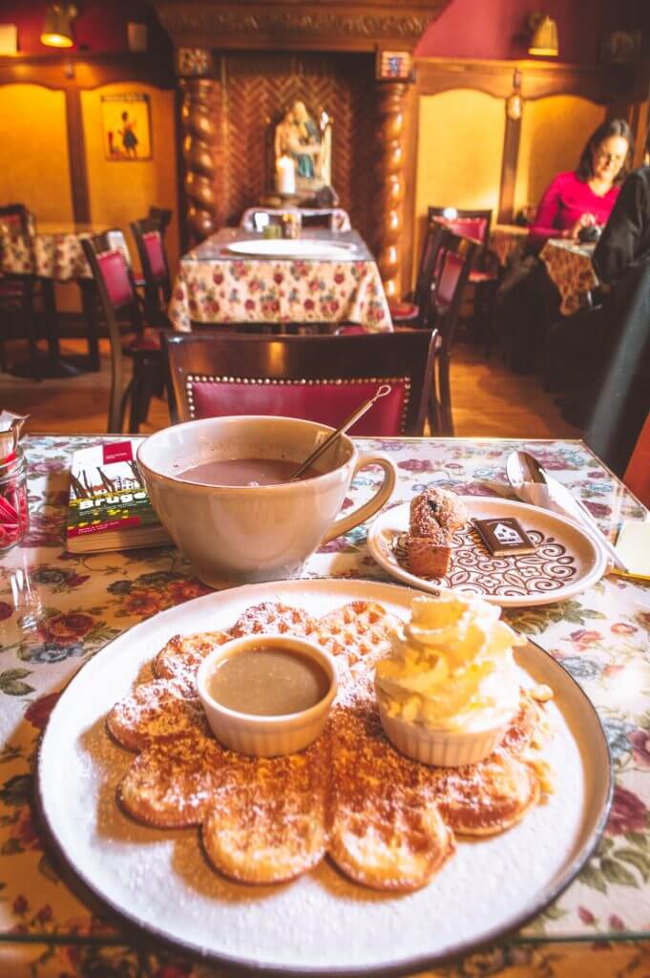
By my estimate, the round white plate at pixel x=502, y=574 is 74.1 centimetres from the camera.
From one end to the other, the hot chocolate in cup at pixel x=253, y=511 is roughly 14.7 centimetres.
To fit around the white ceramic ramekin at pixel x=264, y=726, the fingers should spread 6.4 centimetres.
The hot chocolate in cup at pixel x=253, y=511 appears at a camera distance of 66.9 centimetres.
